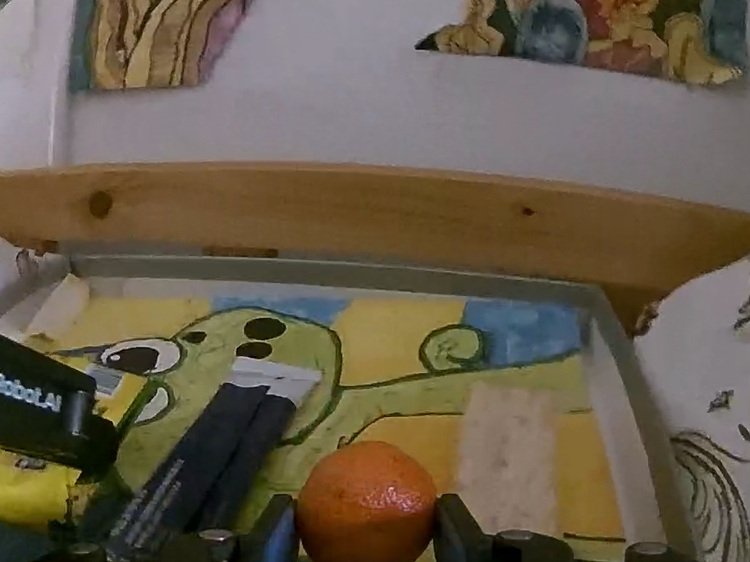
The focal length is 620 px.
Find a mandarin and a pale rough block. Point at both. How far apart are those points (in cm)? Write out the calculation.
Mandarin: pixel (366, 509), depth ≈ 13.2 cm
Pale rough block: pixel (512, 454), depth ≈ 20.8 cm
Gap across the image ≈ 5.1 cm
Depth gap = 20.8 - 13.2 = 7.6 cm
Straight-line distance = sqrt(gap across the image^2 + depth gap^2) = sqrt(5.1^2 + 7.6^2) = 9.2 cm
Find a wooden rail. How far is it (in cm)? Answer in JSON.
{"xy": [360, 217], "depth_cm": 36.1}
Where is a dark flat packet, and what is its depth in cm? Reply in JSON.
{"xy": [212, 463], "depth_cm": 23.1}
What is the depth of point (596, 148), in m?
0.38
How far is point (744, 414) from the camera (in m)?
0.20
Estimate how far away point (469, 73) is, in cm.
38.7
